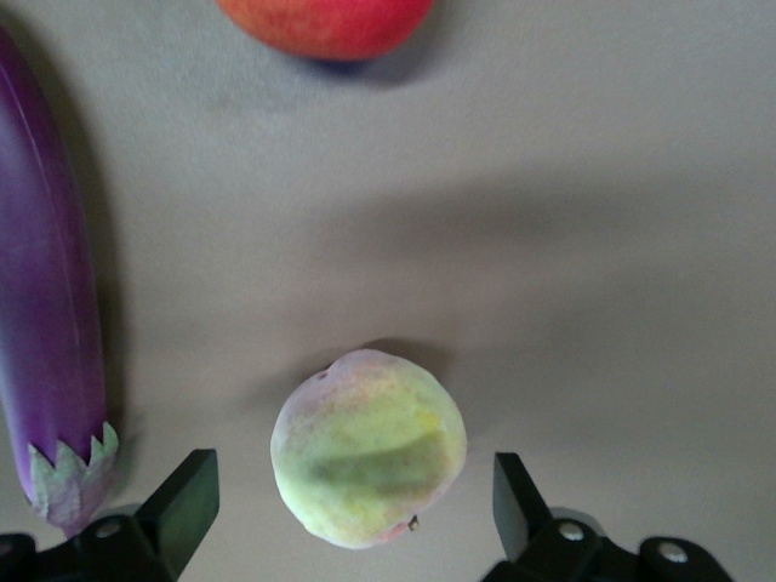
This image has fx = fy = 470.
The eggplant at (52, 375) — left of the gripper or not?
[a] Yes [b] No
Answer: a
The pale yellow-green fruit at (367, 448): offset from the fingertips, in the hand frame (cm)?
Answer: 0.3 cm right / 0.5 cm up / 0.1 cm forward
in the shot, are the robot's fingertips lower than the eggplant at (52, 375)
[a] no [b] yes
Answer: b
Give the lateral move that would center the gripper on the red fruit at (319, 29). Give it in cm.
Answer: 1.0 cm left
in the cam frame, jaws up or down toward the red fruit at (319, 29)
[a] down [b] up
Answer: b
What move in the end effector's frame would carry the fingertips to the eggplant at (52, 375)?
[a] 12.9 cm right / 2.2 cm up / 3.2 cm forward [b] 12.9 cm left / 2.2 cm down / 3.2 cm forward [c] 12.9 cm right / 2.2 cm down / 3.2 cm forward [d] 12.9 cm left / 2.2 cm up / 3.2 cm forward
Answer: d
